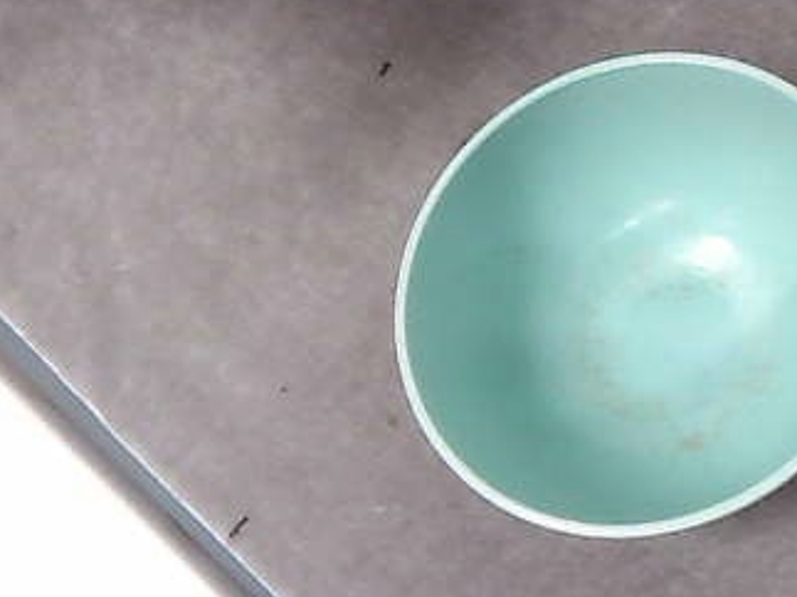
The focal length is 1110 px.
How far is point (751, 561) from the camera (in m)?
0.291
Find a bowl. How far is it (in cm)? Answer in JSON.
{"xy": [645, 289], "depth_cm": 31.5}
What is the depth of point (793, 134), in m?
0.269
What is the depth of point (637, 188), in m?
0.305
